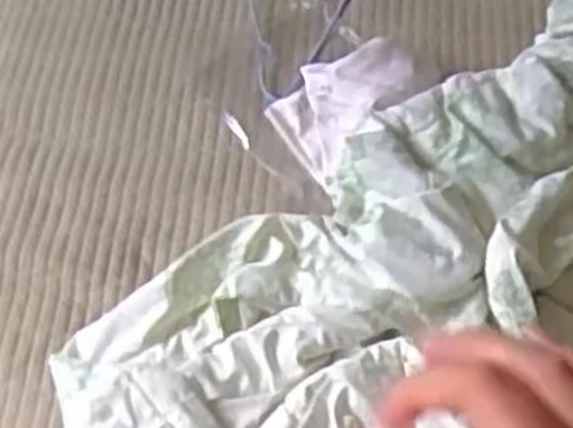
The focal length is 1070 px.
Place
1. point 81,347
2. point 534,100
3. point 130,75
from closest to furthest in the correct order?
point 81,347 < point 534,100 < point 130,75

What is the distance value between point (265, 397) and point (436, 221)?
24.9cm

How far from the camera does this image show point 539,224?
3.669ft

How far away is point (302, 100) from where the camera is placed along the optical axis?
1243mm

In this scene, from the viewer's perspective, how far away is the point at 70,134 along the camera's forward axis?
126.1cm

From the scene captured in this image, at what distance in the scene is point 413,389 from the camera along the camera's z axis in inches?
13.21

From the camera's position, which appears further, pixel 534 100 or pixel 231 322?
pixel 534 100

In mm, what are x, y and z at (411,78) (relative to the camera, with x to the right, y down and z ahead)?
(144, -156, 1233)

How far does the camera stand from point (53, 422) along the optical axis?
3.475 feet

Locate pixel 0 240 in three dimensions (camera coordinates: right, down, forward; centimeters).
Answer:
(-31.5, 2.9, 117.4)

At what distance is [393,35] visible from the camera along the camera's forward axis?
135.7cm

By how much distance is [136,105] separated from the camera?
1290 mm

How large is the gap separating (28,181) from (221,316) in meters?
0.304

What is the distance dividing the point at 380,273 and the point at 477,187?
164mm

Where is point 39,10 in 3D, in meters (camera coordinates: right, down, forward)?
(-0.323, -0.267, 1.383)

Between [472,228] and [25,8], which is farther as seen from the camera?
[25,8]

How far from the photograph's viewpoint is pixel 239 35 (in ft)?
4.399

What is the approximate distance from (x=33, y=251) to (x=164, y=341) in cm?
19.7

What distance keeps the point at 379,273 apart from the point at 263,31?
417 millimetres

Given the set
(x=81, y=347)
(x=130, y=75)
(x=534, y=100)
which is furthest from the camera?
(x=130, y=75)

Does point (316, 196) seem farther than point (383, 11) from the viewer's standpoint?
No

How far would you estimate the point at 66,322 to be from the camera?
1.114 metres

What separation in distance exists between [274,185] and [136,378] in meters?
0.295
